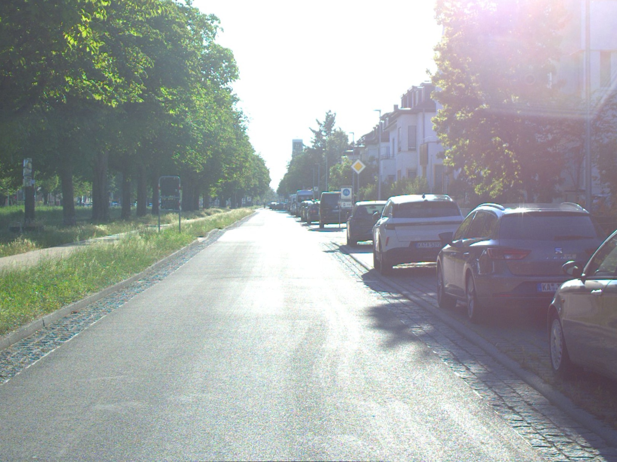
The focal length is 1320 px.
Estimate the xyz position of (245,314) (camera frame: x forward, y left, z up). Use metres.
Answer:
(16.47, 0.79, -1.03)

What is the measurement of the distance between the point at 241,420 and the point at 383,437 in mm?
985

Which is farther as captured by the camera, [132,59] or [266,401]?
[132,59]

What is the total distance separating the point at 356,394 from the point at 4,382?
9.48 ft

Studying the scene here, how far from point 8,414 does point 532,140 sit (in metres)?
32.8

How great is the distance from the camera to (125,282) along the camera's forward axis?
2284 cm

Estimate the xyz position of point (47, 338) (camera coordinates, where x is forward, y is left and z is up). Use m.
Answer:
(14.17, 2.81, -1.15)

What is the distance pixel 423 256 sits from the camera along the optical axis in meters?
26.5

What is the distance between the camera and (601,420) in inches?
357

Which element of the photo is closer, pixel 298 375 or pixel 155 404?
pixel 155 404

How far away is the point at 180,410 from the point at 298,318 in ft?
23.0

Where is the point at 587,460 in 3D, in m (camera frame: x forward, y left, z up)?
(7.89, -1.66, -1.36)

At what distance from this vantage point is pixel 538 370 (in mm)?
11623

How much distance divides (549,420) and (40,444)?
3.55 metres

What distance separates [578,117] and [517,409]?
2662 centimetres

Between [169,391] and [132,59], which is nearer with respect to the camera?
[169,391]

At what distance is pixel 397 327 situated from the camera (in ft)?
50.4

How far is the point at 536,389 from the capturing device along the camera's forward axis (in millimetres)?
10725

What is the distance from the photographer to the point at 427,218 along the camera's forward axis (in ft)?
86.8

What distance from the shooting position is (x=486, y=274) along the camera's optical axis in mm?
15431

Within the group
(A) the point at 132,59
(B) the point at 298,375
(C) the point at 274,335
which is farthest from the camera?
(A) the point at 132,59

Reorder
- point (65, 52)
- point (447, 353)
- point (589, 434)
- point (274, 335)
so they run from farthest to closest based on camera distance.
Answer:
1. point (65, 52)
2. point (274, 335)
3. point (447, 353)
4. point (589, 434)

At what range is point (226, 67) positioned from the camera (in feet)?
205
